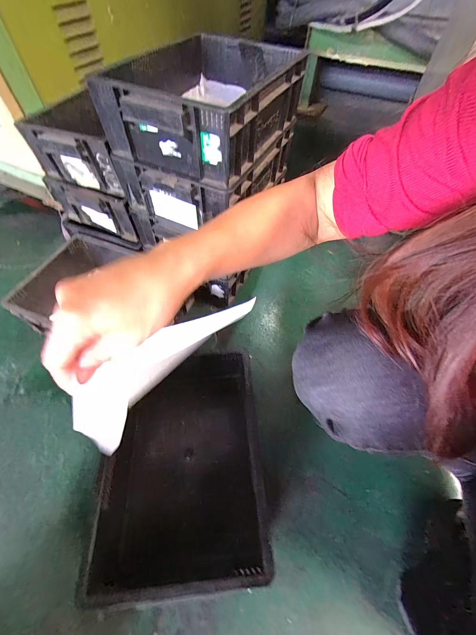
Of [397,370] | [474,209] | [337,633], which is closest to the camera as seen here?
[474,209]

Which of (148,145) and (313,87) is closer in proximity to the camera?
(148,145)

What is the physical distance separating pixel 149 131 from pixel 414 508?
2.522ft

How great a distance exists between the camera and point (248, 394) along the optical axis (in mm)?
601

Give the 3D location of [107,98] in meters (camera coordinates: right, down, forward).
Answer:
(-0.199, -0.334, 0.403)

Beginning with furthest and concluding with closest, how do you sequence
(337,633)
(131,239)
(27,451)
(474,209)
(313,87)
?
(313,87) → (131,239) → (27,451) → (337,633) → (474,209)

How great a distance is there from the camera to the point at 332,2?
3.848 ft

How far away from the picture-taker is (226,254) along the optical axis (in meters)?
0.218

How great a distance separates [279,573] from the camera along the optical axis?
0.420m

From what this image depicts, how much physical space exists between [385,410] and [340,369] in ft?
0.145

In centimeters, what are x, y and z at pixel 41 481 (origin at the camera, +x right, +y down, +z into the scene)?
(-36.4, 30.4, 49.1)

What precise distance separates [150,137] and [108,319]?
384mm

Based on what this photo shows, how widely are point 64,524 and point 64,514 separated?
0.015 metres

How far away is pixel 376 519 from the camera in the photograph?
464mm

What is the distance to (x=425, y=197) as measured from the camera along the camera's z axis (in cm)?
21.2

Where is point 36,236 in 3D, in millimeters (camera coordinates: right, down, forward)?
(-638, -256, 838)

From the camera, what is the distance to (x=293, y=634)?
0.389 m

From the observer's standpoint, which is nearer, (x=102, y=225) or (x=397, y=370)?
(x=397, y=370)

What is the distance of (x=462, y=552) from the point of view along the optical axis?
417mm

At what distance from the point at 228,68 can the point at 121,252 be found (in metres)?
0.486

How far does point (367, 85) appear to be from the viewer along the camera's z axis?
1413 mm

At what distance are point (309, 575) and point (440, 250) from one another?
51.4 centimetres
